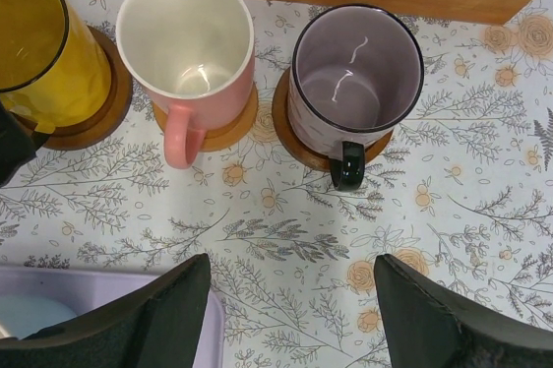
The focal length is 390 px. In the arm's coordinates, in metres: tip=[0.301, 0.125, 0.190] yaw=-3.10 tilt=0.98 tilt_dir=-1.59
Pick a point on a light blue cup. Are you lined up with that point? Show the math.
Light blue cup: at (2, 315)
Spot straight below the gripper: (277, 259)
Offset right in the image ≈ -0.162 m
Offset up in the image ≈ -0.030 m
Image right, in the arm's axes = (cos(yaw), sin(yaw)) = (cos(-3.10), sin(-3.10)) = (-0.999, -0.042)
Image up, in the arm's axes = (-sin(yaw), cos(yaw)) = (0.042, -0.999)
Move = offset right * image right + offset up * image up = -0.162 * (-0.999, -0.042) + (-0.030) * (0.042, -0.999) = (0.161, 0.037) m
Goal = tip + move = (0.301, 0.125) + (0.161, 0.037) = (0.462, 0.162) m
Length of the move = sqrt(0.161^2 + 0.037^2) = 0.165 m
Lined up (within 0.02 m)? 0.165 >= 0.02, so no
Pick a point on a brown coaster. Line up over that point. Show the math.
Brown coaster: at (300, 152)
Spot straight below the gripper: (277, 259)
Offset right in the image ≈ 0.020 m
Offset up in the image ≈ 0.091 m
Image right, in the arm's axes = (cos(yaw), sin(yaw)) = (cos(-3.10), sin(-3.10)) = (-0.999, -0.042)
Image up, in the arm's axes = (-sin(yaw), cos(yaw)) = (0.042, -0.999)
Move = offset right * image right + offset up * image up = 0.020 * (-0.999, -0.042) + 0.091 * (0.042, -0.999) = (-0.016, -0.092) m
Goal = tip + move = (0.301, 0.125) + (-0.016, -0.092) = (0.285, 0.033) m
Length of the move = sqrt((-0.016)^2 + (-0.092)^2) = 0.093 m
Already lined up (within 0.02 m)? 0.093 >= 0.02, so no
